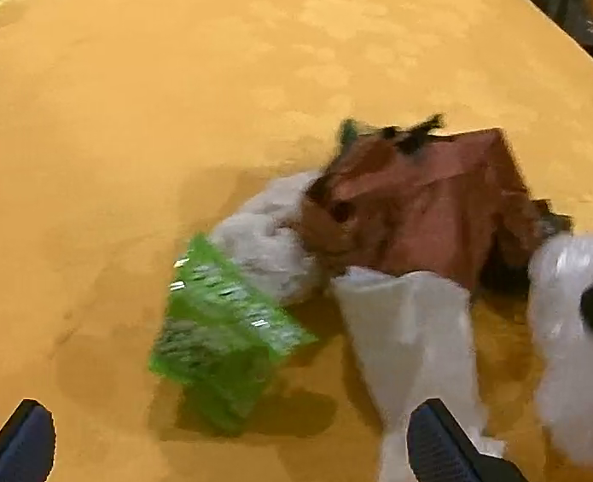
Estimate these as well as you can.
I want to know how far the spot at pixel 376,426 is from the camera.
The spot at pixel 376,426 has a depth from the camera of 20.8 centimeters.

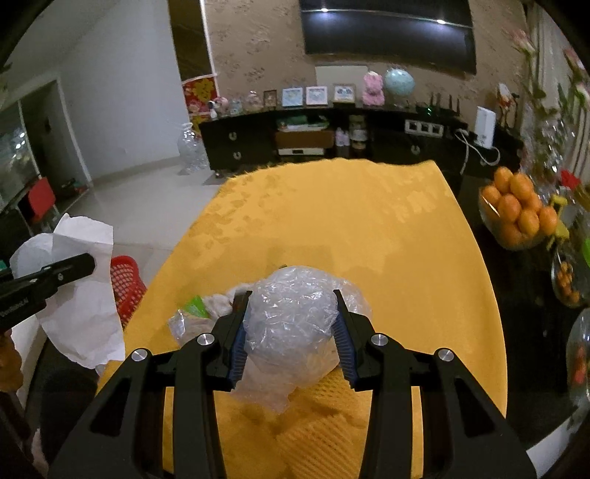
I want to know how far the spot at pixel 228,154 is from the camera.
The spot at pixel 228,154 has a depth from the camera of 140.3 centimeters.

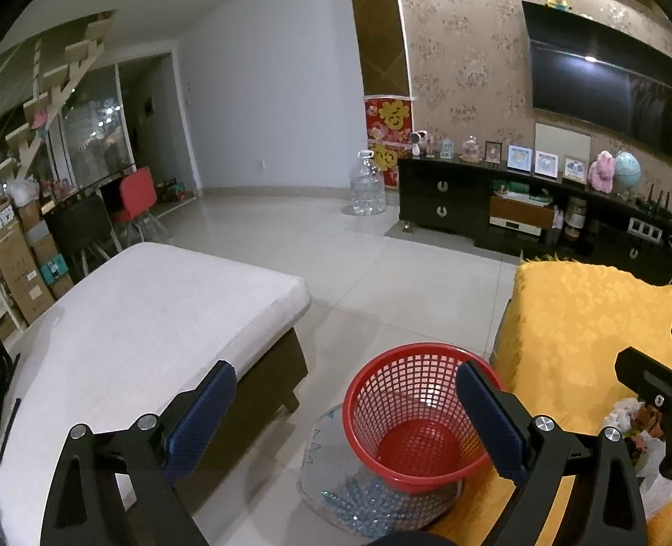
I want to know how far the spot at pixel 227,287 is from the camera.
The spot at pixel 227,287 has a depth from the camera of 53.9 centimeters.

